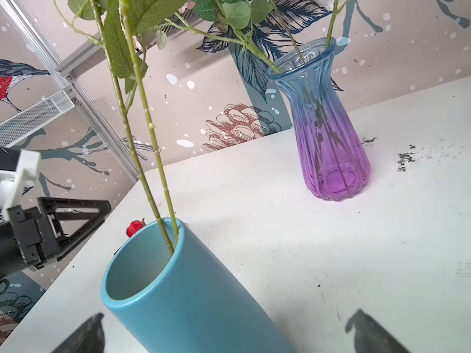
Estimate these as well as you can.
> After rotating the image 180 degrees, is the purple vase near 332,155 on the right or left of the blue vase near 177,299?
Left.
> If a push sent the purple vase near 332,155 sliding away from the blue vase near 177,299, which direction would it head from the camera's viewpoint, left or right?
Right.
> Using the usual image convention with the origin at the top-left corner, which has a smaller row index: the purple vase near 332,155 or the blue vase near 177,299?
The purple vase.
